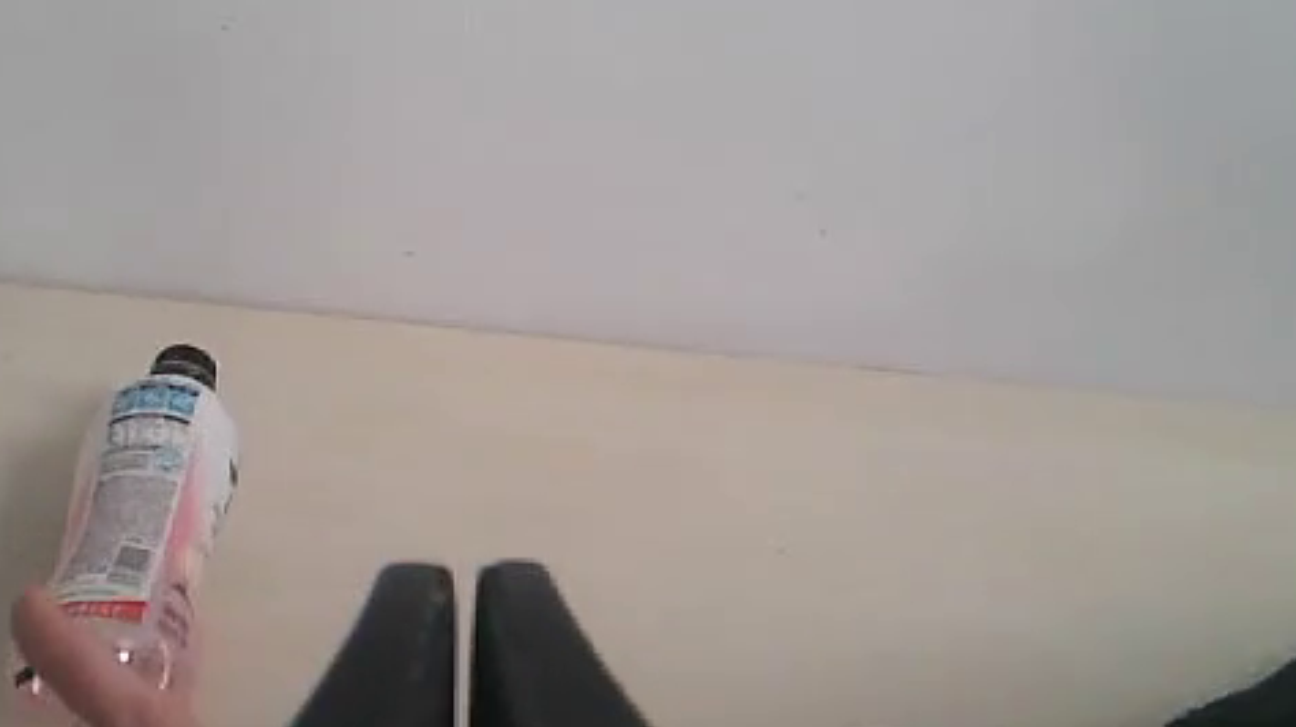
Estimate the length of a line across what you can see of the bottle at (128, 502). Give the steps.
Real span ≈ 5.9 cm
Edges: (75, 486), (216, 529)
Span in the image = √((216 − 75)² + (529 − 486)²) = 147 px
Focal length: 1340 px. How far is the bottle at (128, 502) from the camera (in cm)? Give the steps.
Depth = focal length × real span ÷ span in the image = 1340 × 5.9 ÷ 147 = 53.8 cm
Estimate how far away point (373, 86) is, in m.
0.670
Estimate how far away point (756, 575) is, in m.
0.593
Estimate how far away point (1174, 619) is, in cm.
58.1
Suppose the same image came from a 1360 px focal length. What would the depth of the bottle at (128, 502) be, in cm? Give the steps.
Depth = focal length × real span ÷ span in the image = 1360 × 5.9 ÷ 147 = 54.6 cm
